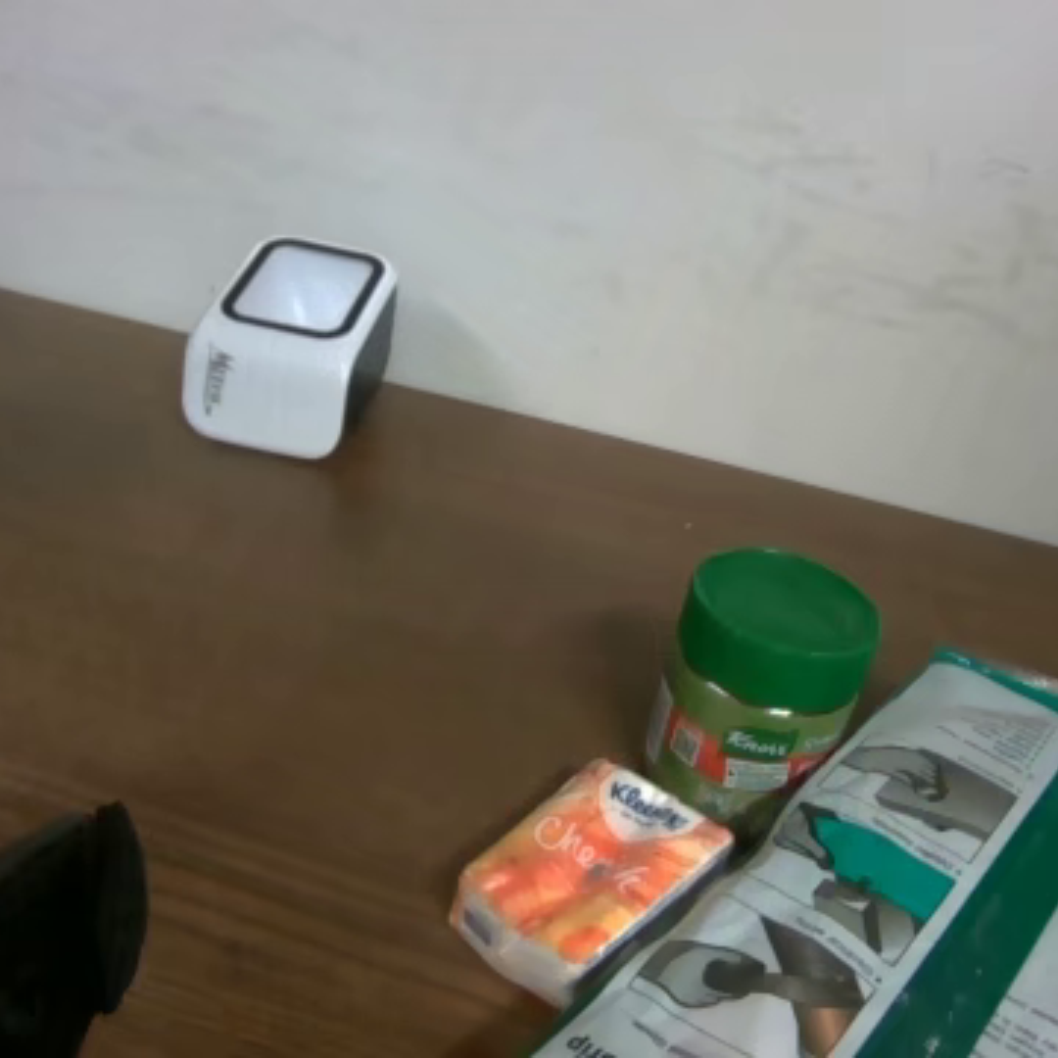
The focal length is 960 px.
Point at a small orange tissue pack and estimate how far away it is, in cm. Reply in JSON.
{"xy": [609, 850], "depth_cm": 29.0}
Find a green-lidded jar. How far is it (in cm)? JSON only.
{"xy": [780, 627], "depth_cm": 30.8}
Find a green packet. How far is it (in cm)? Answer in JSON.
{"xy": [877, 941], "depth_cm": 24.9}
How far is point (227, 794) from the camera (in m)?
0.315
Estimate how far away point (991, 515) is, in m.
0.617
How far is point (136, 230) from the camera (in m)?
0.632
